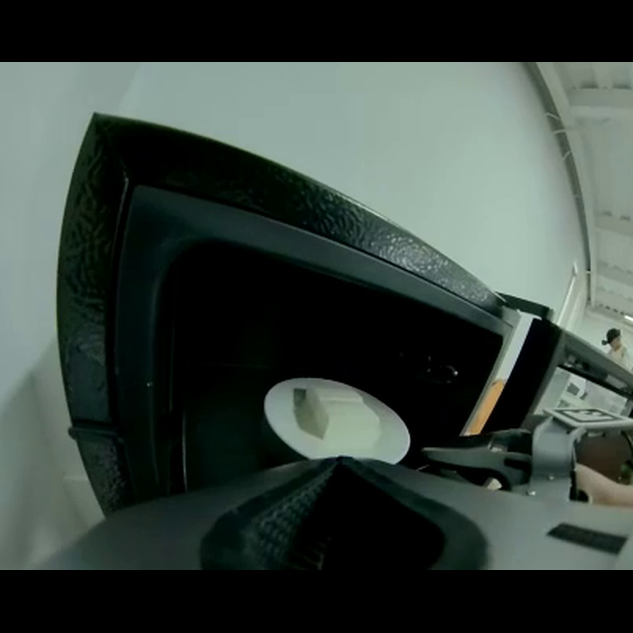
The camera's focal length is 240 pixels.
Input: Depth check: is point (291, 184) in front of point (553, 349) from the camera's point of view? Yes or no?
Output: yes
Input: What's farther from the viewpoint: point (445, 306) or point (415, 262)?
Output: point (445, 306)
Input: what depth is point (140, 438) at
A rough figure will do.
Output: 8 centimeters
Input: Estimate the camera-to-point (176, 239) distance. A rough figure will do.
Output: 7 centimeters
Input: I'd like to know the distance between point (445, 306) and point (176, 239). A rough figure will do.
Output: 15 centimeters
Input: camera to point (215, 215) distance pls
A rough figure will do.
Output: 7 centimeters
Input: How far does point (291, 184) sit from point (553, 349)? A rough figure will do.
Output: 28 centimeters
